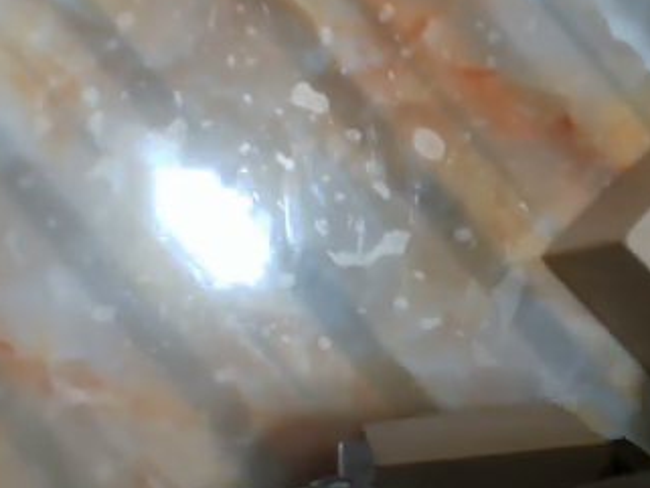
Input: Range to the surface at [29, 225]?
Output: around 27.1 cm
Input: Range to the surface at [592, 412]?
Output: around 27.7 cm
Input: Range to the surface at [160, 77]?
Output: around 27.7 cm
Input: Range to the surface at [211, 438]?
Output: around 26.9 cm
